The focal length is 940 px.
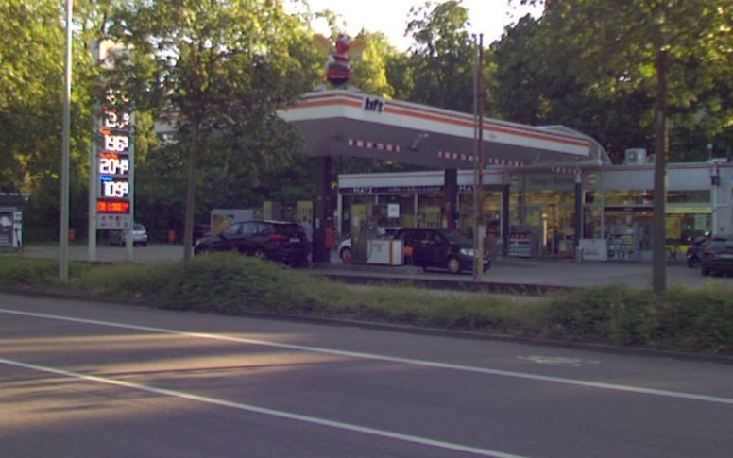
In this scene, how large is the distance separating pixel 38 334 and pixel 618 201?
140ft

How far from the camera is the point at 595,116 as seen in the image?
56439mm

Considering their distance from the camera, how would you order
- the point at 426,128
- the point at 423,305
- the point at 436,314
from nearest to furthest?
1. the point at 436,314
2. the point at 423,305
3. the point at 426,128

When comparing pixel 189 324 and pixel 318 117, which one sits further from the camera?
pixel 318 117

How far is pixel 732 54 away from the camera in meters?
13.7

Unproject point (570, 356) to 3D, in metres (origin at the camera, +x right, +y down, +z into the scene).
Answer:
(2.51, 1.53, 11.90)

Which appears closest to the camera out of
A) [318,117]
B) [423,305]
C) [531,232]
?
[423,305]

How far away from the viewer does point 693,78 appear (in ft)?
48.3

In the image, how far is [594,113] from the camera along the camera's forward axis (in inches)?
2210

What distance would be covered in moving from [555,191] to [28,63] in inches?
1045

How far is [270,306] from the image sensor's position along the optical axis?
54.2ft

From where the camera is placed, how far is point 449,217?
39297 millimetres

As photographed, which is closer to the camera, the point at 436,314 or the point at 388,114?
the point at 436,314

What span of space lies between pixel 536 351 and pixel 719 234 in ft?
97.5

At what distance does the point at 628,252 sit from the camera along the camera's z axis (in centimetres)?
4095

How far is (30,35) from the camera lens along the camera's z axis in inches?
983

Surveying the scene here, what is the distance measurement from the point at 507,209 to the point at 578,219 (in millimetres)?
6963

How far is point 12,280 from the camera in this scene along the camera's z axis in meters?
21.6

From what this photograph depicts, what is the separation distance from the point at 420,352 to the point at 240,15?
8964mm

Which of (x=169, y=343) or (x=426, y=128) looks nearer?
(x=169, y=343)

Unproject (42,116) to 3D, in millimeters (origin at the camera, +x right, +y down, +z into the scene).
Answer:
(-8632, -2901, 24549)

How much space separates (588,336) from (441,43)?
55.5 m

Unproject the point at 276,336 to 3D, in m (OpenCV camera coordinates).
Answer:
(-1.29, 1.48, 13.35)
